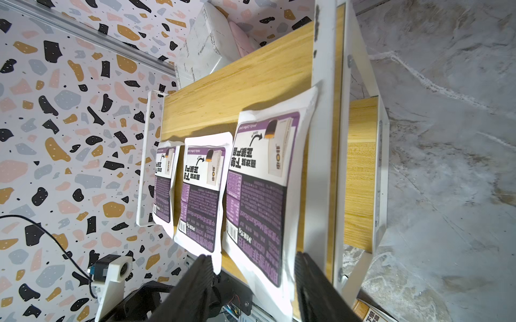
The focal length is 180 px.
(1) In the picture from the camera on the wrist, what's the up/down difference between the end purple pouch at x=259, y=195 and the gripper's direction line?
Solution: 1.4 cm up
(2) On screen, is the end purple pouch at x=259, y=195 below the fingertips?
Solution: no
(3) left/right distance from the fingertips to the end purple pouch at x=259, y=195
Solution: 0.3 cm right
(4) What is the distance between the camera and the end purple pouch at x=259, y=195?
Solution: 12.1 cm
